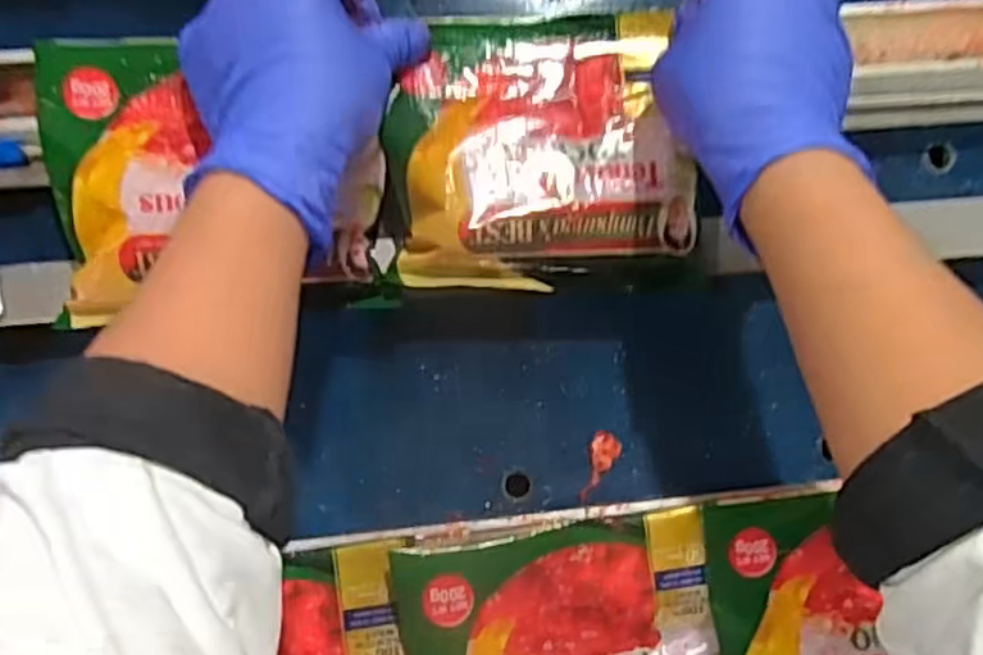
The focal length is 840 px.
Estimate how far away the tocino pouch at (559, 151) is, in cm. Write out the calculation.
Edge pixels: (386, 175), (697, 175)
Actual size ≈ 14.3 cm
Apparent size = 697 − 386 = 311 px
Distance from the camera = focal length × actual size ÷ apparent size = 840 × 14.3 ÷ 311 = 38.6 cm
